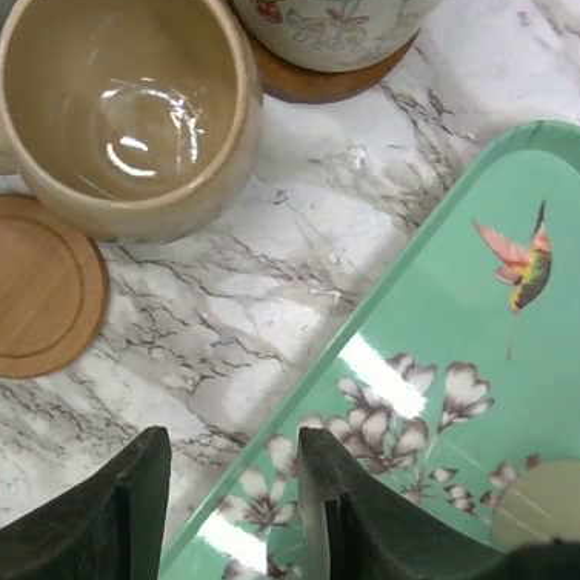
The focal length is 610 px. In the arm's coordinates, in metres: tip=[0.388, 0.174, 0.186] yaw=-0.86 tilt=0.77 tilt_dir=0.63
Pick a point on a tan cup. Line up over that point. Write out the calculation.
Tan cup: pixel (123, 113)
Spot straight below the gripper: (218, 361)
Error right in the image ≈ -0.043 m
Error up in the image ≈ 0.120 m
Image right, in the arm's axes = (cos(yaw), sin(yaw)) = (cos(-0.86), sin(-0.86)) = (0.652, -0.758)
Image up, in the arm's axes = (-sin(yaw), cos(yaw)) = (0.758, 0.652)
Move = error right * image right + error up * image up = -0.043 * (0.652, -0.758) + 0.120 * (0.758, 0.652) = (0.063, 0.111) m
New position = tip + move = (0.388, 0.174) + (0.063, 0.111) = (0.451, 0.285) m
Length of the move = sqrt(0.063^2 + 0.111^2) = 0.128 m
Lined up before the move (within 0.02 m)? 0.128 >= 0.02, so no
